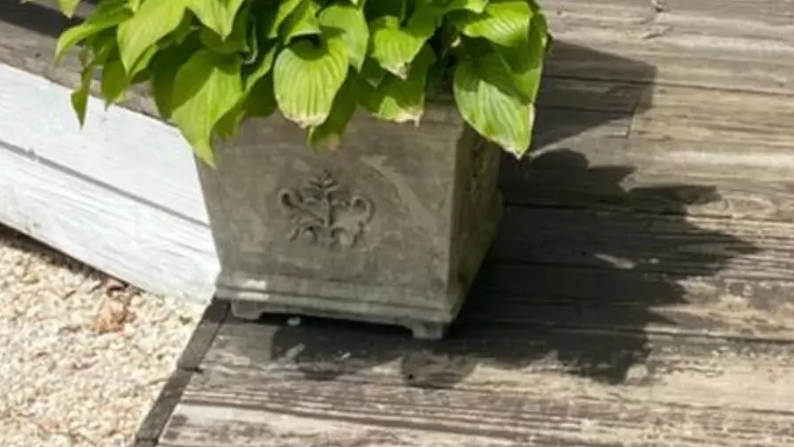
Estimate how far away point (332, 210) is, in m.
2.508
